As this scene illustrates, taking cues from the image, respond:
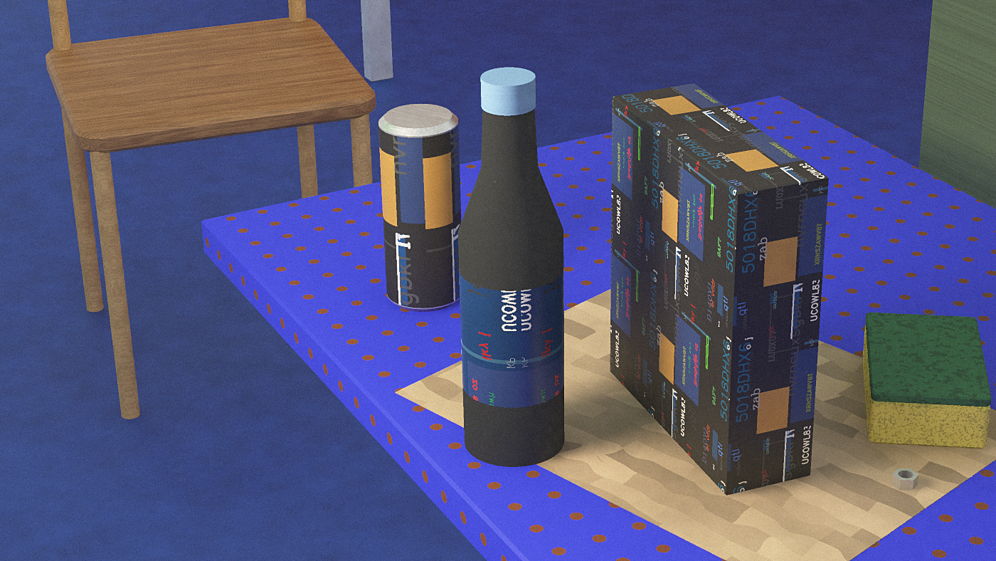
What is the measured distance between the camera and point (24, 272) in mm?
3345

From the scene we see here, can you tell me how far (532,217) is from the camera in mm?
1060

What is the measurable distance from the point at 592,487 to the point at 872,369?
188 mm

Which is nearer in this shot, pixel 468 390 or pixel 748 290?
pixel 748 290

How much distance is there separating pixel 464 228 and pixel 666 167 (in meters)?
0.120

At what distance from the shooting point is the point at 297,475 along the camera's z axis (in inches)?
107.29

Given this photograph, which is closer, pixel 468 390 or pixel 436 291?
pixel 468 390

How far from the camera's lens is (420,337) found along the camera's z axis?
1.270m

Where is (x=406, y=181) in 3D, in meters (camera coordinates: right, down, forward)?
(-0.060, -0.065, 1.258)

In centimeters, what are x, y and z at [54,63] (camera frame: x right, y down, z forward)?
(-68.3, -33.4, 294.5)

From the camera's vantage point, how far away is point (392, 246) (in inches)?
50.69

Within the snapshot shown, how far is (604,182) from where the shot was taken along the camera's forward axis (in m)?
1.499

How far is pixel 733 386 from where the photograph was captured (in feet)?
3.467

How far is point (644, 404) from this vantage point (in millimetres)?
1177

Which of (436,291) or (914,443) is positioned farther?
(436,291)

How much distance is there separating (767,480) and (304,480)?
66.21 inches

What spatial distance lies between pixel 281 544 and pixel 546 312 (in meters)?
1.555
